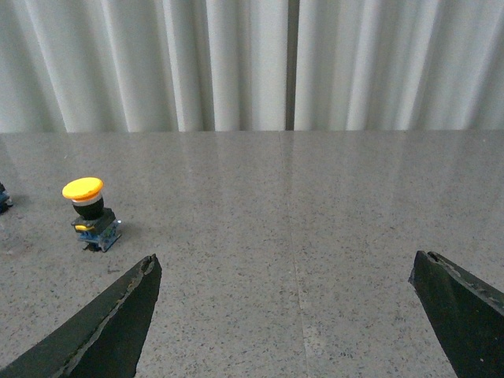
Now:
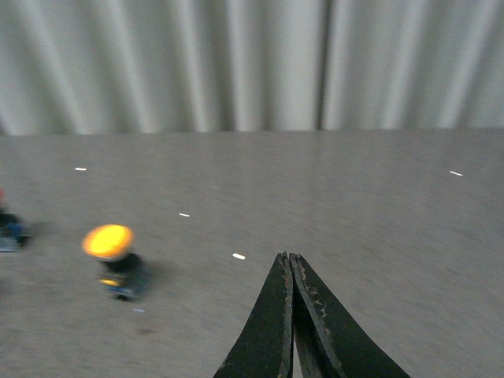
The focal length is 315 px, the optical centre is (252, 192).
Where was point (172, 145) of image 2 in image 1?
[152, 140]
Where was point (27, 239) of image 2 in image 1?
[8, 207]
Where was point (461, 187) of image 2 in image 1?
[410, 171]
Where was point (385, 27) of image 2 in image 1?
[343, 39]
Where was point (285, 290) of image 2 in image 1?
on the gripper
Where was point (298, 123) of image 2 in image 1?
[270, 125]
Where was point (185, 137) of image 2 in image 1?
[165, 135]
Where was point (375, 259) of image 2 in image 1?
[325, 220]
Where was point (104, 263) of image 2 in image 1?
[76, 209]
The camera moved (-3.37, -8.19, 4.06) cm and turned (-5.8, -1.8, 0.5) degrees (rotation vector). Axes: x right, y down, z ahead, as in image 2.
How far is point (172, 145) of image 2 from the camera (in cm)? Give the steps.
Same point in image 1: (152, 140)
Lens distortion: small
Corrected for the turn = (152, 140) rotated by (5.8, 1.8, -0.5) degrees = (160, 108)
Disparity in y = 108 - 145 = -37 px
Pixels from centre = 108 - 192 = -84 px
Depth = (focal length * move down - pixels from centre * move ahead) / disparity = (315 * (-8.19) - (-84) * 4.06) / (-37) = (-2579.85 - (-341.04)) / (-37) = -2238.81 / (-37) = 60.5 cm
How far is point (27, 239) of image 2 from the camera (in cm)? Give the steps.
Same point in image 1: (8, 207)
Lens distortion: small
Corrected for the turn = (8, 207) rotated by (5.8, 1.8, -0.5) degrees = (23, 177)
Disparity in y = 177 - 239 = -62 px
Pixels from centre = 177 - 192 = -15 px
Depth = (focal length * move down - pixels from centre * move ahead) / disparity = (315 * (-8.19) - (-15) * 4.06) / (-62) = (-2579.85 - (-60.9)) / (-62) = -2518.95 / (-62) = 40.6 cm
